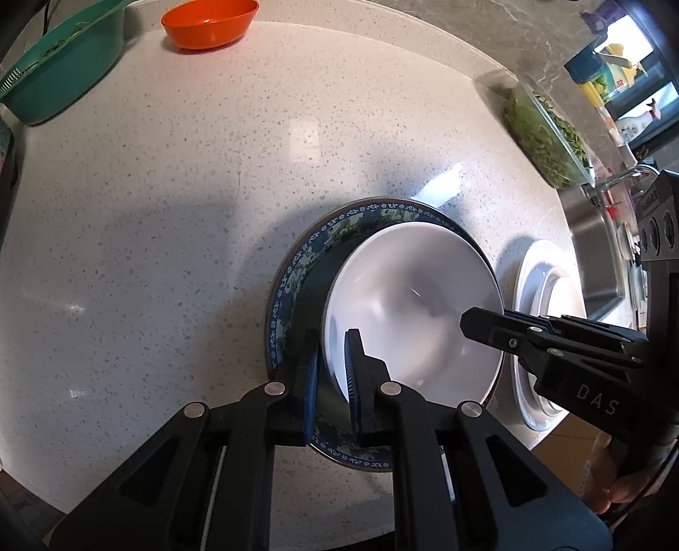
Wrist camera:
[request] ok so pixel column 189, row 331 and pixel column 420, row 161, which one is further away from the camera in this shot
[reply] pixel column 420, row 161
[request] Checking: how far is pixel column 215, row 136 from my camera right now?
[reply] 6.4 inches
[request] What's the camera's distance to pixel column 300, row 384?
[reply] 3.0 inches
